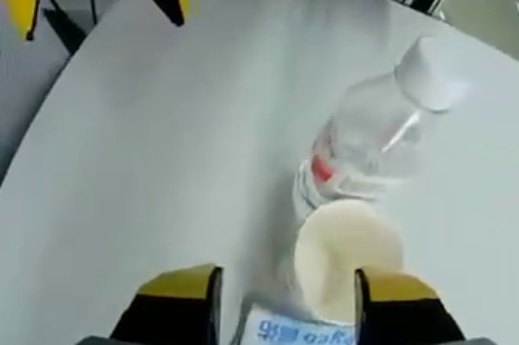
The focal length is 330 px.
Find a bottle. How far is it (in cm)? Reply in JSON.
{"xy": [364, 152], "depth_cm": 16.3}
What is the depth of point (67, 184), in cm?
22.5
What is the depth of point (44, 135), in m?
0.239
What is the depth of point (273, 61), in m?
0.346
